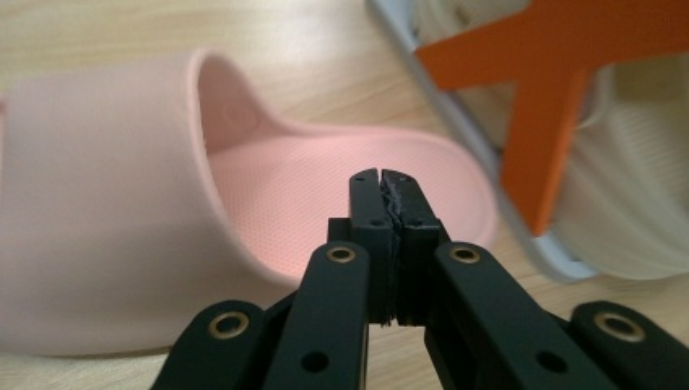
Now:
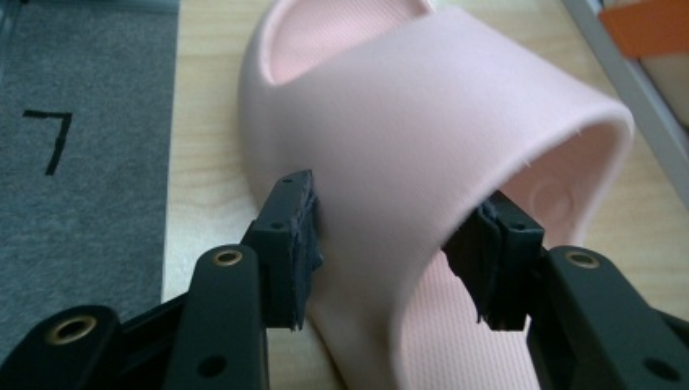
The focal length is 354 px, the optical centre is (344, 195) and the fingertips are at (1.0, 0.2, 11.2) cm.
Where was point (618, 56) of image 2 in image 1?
[434, 88]
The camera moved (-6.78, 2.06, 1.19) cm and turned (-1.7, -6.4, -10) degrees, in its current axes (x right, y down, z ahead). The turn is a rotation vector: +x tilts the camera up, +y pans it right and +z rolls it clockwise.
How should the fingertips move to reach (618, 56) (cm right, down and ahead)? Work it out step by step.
Same point in image 1: (434, 88)
Lens distortion: small
Corrected for the turn = (434, 88) rotated by (1.7, 6.4, 10) degrees = (498, 94)
Disparity in x = 498 - 618 = -120 px
Pixels from centre = 498 - 344 = 154 px
Depth = (focal length * move right - pixels from centre * move ahead) / disparity = (354 * (-6.78) - 154 * 1.19) / (-120) = (-2400.12 - 183.26) / (-120) = -2583.38 / (-120) = 21.5 cm
Right of the camera ≈ 16.8 cm
Down from the camera ≈ -8.6 cm
Offset = (right, down, depth) - fingertips = (16.8, -8.6, 21.5) - (1.0, 0.2, 11.2) = (15.8, -8.8, 10.3) cm
Between the fingers? no
